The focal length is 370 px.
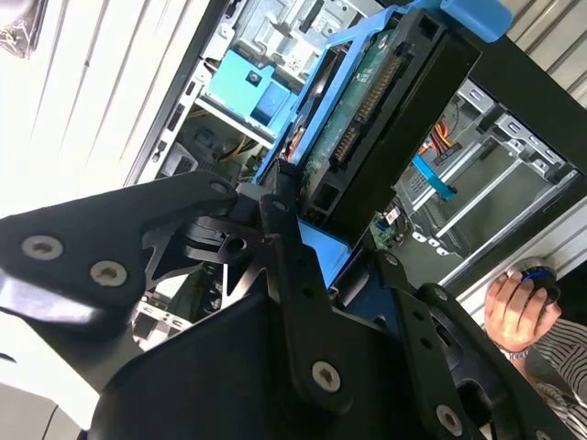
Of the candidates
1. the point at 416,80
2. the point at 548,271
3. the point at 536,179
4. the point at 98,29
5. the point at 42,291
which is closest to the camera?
the point at 42,291

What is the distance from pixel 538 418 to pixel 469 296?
24.26 inches

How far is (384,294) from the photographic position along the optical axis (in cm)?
10.3

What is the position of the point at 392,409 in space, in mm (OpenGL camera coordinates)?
(20, -38, -71)

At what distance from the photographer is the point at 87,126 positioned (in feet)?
1.618

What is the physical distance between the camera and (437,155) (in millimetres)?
307

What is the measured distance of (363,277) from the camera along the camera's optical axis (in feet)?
0.408

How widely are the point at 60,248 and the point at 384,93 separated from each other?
10.0 centimetres

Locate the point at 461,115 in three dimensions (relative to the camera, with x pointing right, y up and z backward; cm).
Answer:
(17.7, 10.8, -37.7)

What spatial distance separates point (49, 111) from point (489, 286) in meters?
0.724

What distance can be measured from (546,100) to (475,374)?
27.9 cm

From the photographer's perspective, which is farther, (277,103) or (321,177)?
(277,103)

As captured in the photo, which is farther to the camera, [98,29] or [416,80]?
[98,29]

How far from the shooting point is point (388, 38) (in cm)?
12.6

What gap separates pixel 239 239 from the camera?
112 millimetres

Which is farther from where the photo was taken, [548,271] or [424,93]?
[548,271]

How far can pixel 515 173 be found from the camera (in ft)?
1.324

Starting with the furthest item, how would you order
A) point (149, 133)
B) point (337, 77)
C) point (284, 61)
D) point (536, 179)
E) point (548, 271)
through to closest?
point (548, 271) > point (536, 179) > point (149, 133) > point (284, 61) > point (337, 77)

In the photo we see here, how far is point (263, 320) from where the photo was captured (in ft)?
0.260

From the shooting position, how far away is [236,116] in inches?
12.17

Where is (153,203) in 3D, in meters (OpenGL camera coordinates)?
(-0.034, 0.004, -0.089)

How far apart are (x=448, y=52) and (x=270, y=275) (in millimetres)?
87

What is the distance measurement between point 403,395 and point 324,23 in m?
0.271
